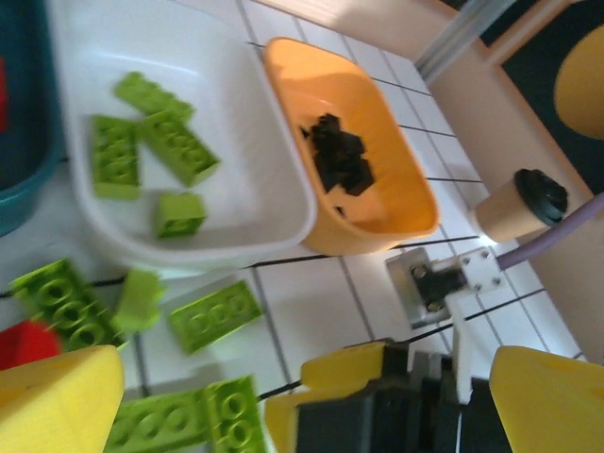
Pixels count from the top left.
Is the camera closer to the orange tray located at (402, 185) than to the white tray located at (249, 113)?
No
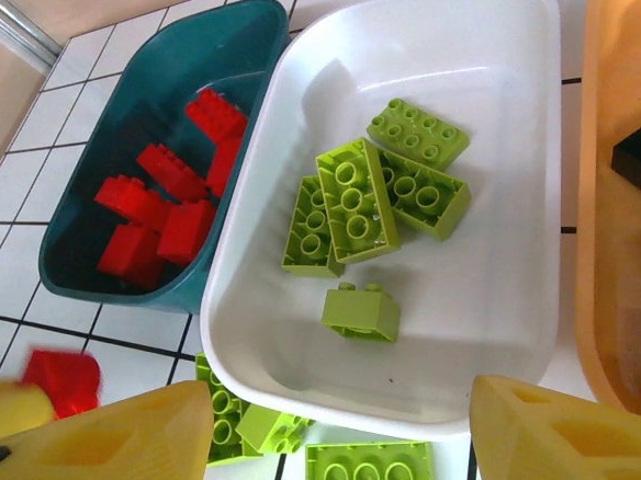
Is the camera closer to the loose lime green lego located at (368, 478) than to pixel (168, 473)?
No
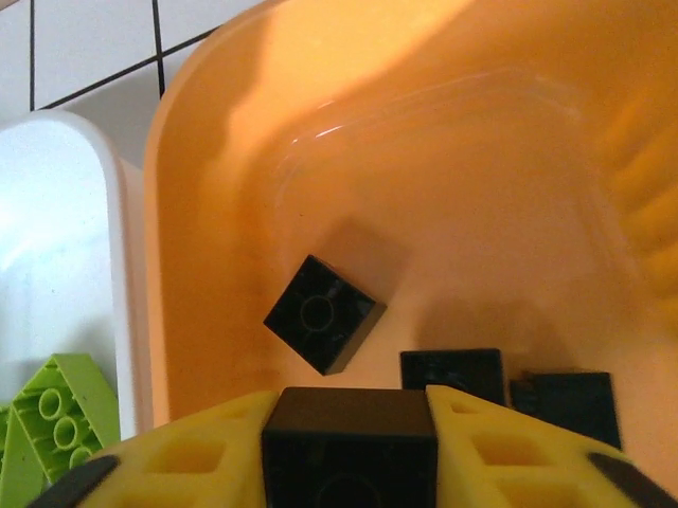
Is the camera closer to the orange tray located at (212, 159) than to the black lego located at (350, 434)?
No
